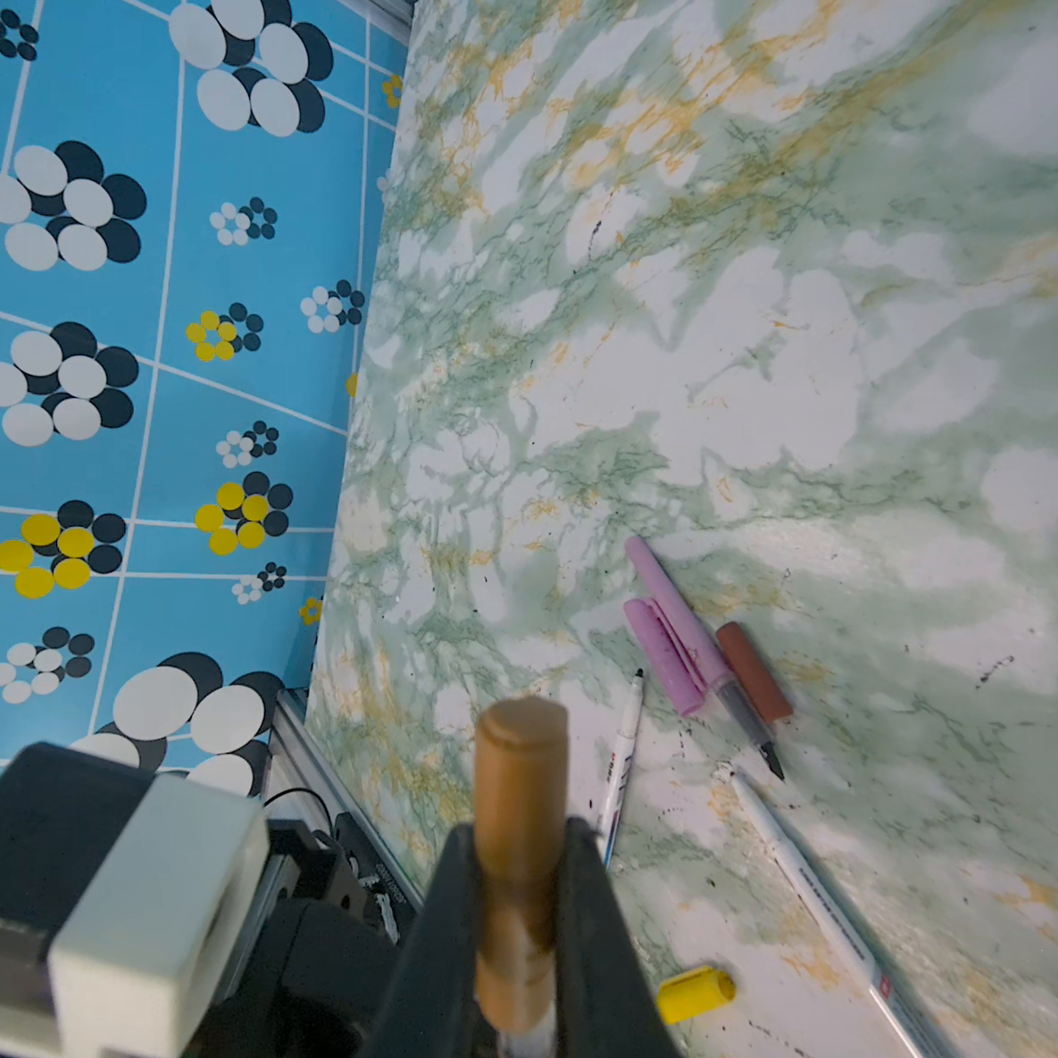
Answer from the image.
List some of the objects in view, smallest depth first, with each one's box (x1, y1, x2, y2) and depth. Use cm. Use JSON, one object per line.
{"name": "brown marker cap", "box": [474, 697, 569, 1033], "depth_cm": 7.5}
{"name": "brown marker cap", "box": [717, 622, 793, 722], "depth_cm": 24.9}
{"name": "yellow marker cap", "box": [656, 966, 737, 1026], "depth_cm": 26.2}
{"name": "purple marker cap", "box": [625, 537, 736, 692], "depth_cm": 26.6}
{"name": "purple marker cap", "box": [624, 599, 705, 716], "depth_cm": 28.3}
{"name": "purple marker", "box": [625, 537, 785, 780], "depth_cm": 28.3}
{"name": "white pen", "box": [597, 669, 645, 866], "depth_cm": 30.2}

